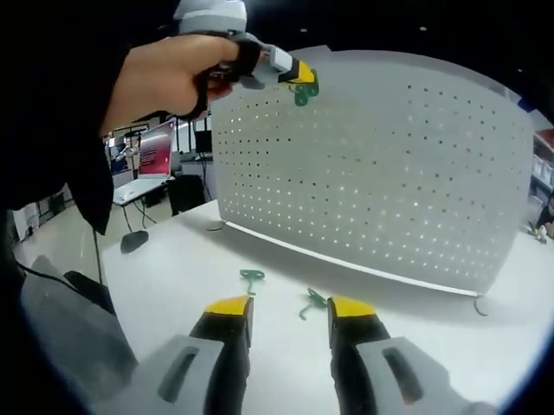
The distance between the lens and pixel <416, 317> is 19.9 cm.
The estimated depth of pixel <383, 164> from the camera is 24.5 cm.
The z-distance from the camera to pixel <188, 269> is 32.2 cm.
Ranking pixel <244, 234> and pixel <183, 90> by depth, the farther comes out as pixel <244, 234>.
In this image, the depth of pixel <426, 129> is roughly 18.8 cm.
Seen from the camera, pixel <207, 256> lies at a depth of 36.8 cm.
